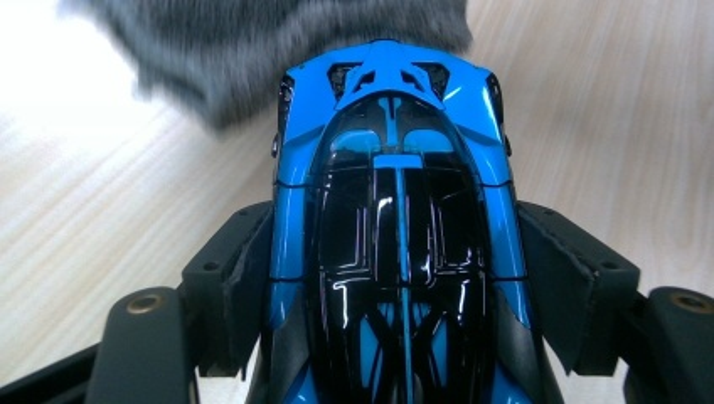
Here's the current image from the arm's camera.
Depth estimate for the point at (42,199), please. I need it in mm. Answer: 196 mm
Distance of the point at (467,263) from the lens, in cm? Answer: 7.4 cm
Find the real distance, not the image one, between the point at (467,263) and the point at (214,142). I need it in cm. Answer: 18.5 cm
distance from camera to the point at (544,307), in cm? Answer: 7.6 cm
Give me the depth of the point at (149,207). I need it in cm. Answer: 19.5 cm
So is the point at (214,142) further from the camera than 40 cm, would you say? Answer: no
